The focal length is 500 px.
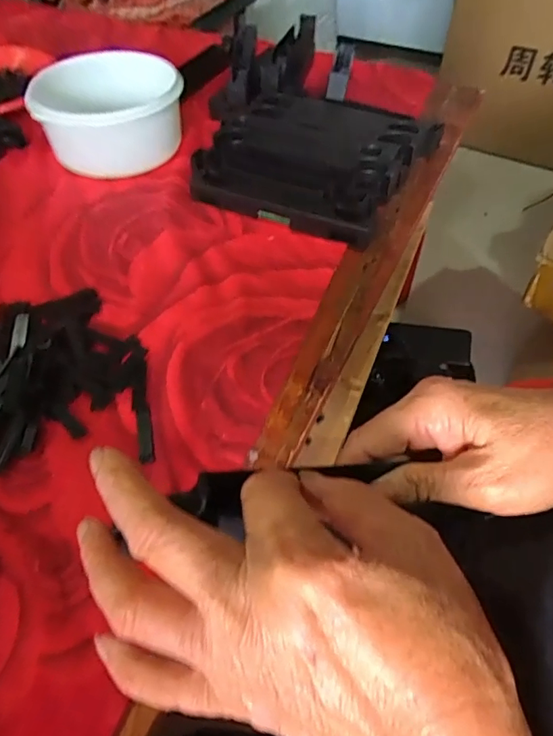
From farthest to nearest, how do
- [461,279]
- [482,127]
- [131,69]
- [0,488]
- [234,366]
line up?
[482,127]
[461,279]
[131,69]
[234,366]
[0,488]

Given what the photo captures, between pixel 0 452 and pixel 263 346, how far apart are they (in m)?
0.204

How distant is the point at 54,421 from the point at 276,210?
0.287 metres

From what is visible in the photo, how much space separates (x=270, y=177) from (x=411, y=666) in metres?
0.465

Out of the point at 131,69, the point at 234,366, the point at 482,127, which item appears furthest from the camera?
the point at 482,127

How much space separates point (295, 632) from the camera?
151 mm

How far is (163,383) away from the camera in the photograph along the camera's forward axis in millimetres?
386

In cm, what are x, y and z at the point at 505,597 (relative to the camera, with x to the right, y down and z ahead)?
(10.2, 10.3, 22.6)

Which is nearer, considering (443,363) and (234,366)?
(234,366)

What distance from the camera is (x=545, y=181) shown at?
1.390 meters

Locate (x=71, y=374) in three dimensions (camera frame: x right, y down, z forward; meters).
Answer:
(-0.156, 0.005, 0.384)

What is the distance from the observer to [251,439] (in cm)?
35.8

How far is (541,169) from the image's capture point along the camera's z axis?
4.737ft

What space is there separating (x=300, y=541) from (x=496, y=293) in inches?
44.85

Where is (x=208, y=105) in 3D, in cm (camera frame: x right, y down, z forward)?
(-8.3, -32.2, 61.9)

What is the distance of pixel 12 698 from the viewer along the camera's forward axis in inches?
10.39

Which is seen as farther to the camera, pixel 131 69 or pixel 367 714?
pixel 131 69

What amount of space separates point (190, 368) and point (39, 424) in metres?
0.115

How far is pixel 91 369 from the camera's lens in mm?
391

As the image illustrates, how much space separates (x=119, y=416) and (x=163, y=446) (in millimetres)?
44

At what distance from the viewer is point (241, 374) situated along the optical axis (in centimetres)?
39.1

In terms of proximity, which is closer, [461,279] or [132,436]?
[132,436]

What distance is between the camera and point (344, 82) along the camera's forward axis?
0.593 m
